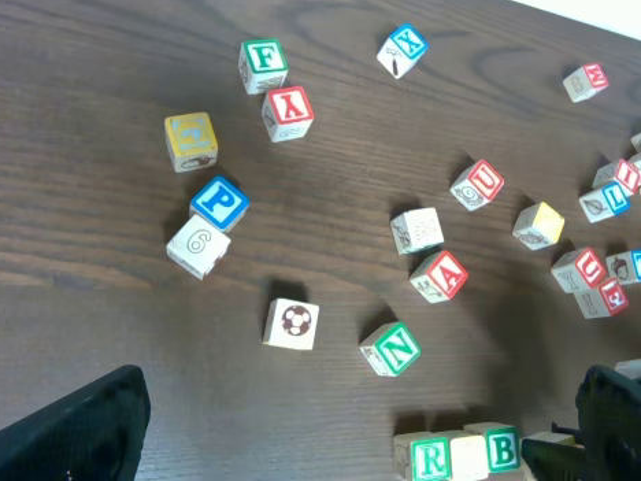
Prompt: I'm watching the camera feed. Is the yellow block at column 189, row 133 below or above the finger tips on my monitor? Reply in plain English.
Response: In the image, the yellow block at column 189, row 133 is above the finger tips.

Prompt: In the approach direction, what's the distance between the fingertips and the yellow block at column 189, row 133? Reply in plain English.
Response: In the gripper's forward direction, the gap from the tips to the yellow block at column 189, row 133 measures 0.240 metres.

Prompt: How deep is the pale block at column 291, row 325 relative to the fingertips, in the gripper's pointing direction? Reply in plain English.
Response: Along where the gripper points, the separation between its tips and the pale block at column 291, row 325 is 0.174 metres.

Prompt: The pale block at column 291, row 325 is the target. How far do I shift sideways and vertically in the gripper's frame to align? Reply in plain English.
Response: To line the gripper up with the pale block at column 291, row 325 in its own frame, it should move 0.046 metres left and 0.116 metres down.

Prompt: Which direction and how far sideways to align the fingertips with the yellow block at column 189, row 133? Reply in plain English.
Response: The left-right offset of the yellow block at column 189, row 133 with respect to the end effector is 0.119 metres left.

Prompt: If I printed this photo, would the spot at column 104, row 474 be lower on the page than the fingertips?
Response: Yes.

